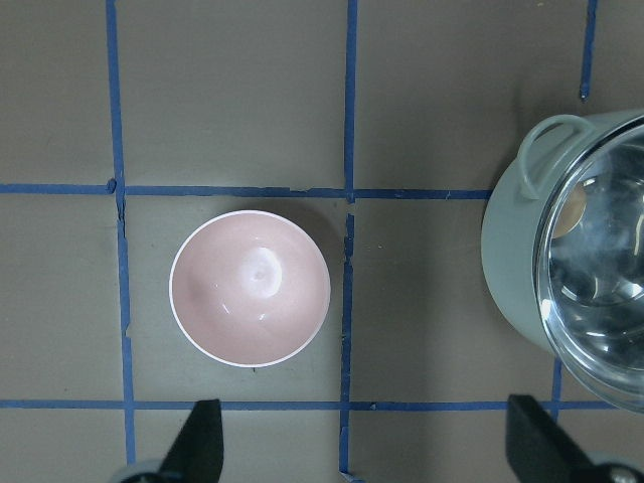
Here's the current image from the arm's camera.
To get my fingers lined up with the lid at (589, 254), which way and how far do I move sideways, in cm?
Right: 25.3 centimetres.
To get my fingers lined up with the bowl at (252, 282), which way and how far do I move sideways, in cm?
Left: 8.9 centimetres.
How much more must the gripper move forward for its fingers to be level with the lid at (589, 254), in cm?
30.9 centimetres.
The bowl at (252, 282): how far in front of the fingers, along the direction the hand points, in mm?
330 millimetres.
